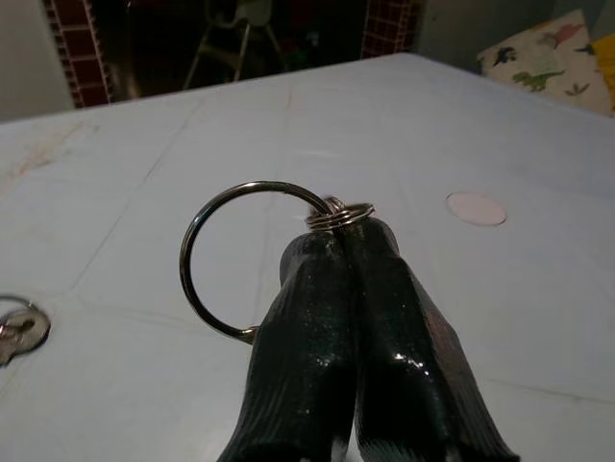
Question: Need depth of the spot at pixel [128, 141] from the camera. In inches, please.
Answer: Somewhere near 15.0 inches.

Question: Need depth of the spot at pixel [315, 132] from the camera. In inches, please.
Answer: Somewhere near 16.8 inches.

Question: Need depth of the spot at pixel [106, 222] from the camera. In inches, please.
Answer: Somewhere near 10.9 inches.

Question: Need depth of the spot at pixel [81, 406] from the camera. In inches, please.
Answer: Somewhere near 6.7 inches.

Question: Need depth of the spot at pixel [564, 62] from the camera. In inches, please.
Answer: Somewhere near 36.6 inches.

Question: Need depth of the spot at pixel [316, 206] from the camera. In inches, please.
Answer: Somewhere near 4.3 inches.

